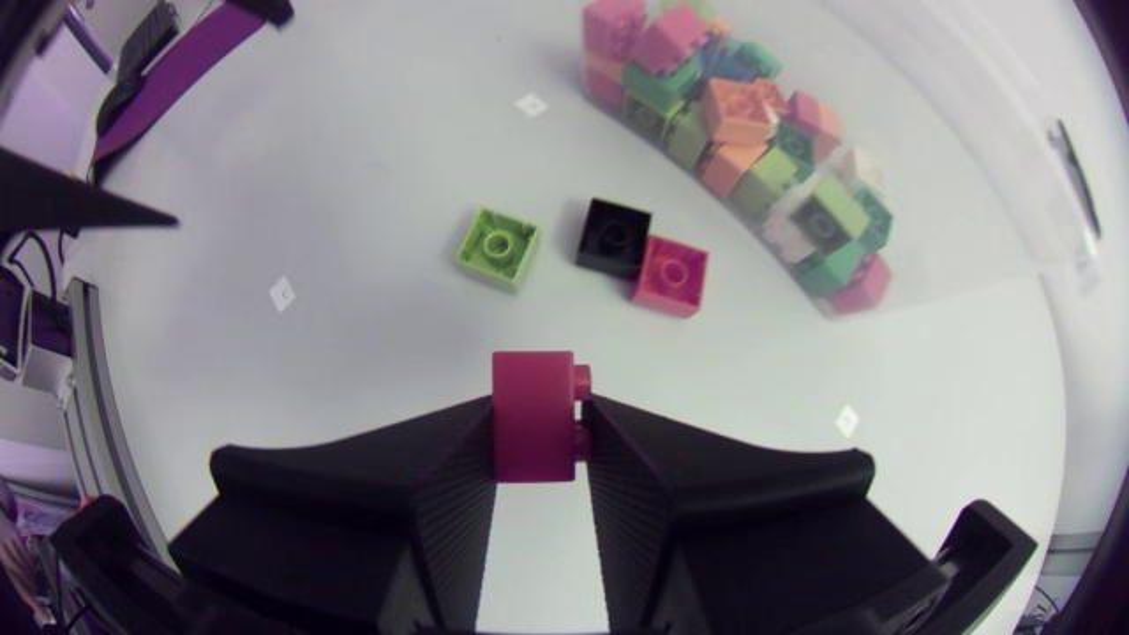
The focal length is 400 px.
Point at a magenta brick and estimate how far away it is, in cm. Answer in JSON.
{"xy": [672, 274], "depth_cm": 19.3}
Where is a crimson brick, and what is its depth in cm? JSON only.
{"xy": [533, 410], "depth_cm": 9.0}
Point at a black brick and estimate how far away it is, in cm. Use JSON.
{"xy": [614, 233], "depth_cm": 20.0}
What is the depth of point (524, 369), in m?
0.09
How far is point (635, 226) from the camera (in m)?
0.20
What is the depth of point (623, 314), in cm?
20.2
